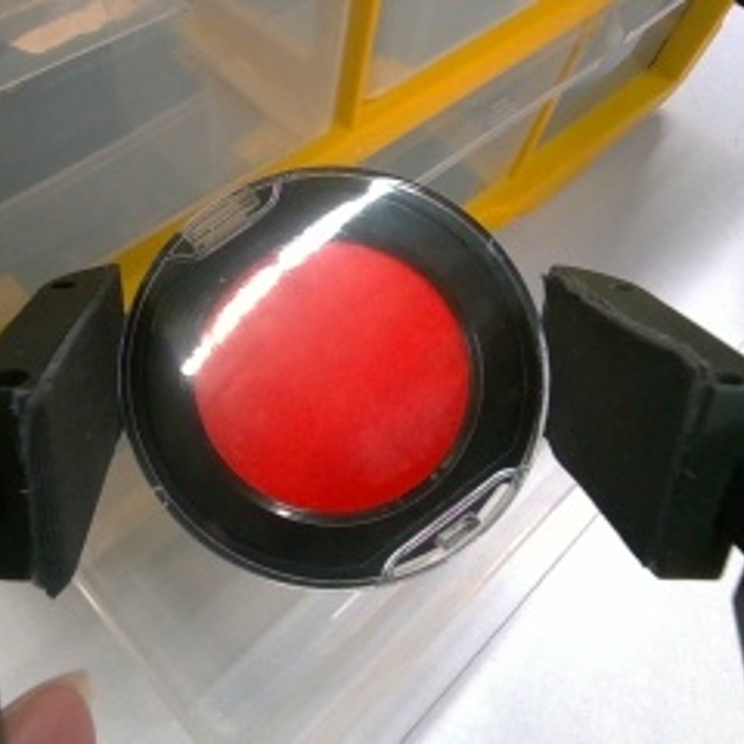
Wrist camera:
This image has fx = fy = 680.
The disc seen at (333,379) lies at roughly 9 cm from the camera.
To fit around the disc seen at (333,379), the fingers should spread 5 cm.
